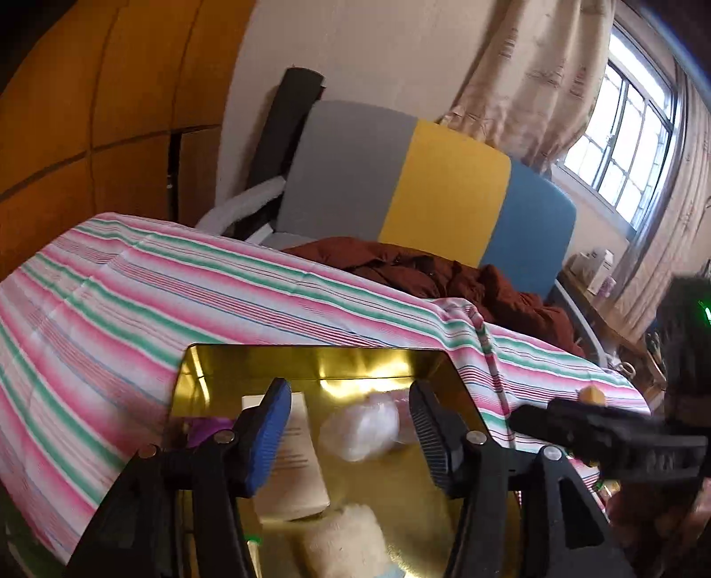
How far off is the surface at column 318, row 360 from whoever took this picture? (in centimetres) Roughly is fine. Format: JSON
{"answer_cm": 27}
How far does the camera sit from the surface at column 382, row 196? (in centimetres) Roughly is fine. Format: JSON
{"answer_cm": 86}
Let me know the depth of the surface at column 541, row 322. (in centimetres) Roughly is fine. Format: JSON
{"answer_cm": 53}
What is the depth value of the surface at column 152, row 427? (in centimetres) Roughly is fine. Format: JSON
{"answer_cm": 19}
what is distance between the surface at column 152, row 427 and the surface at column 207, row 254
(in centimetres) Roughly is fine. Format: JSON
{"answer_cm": 31}
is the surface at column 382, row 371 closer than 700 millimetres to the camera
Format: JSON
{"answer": true}
